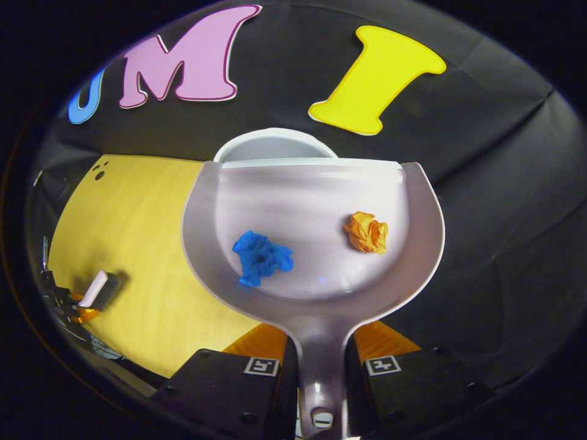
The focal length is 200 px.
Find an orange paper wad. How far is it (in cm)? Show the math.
Location: (366, 232)
Opposite edges: (344, 230), (387, 235)
Size in the image = sqrt((387 - 344)^2 + (235 - 230)^2) = 43 px
Real size: about 3.8 cm
Distance from the camera = focal length * real size / size in the image = 200 * 3.8 / 43 = 17.7 cm
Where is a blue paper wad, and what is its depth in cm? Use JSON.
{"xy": [259, 256], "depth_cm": 15.9}
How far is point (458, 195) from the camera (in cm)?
42.0
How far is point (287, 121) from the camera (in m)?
0.307
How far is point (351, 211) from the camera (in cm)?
17.8
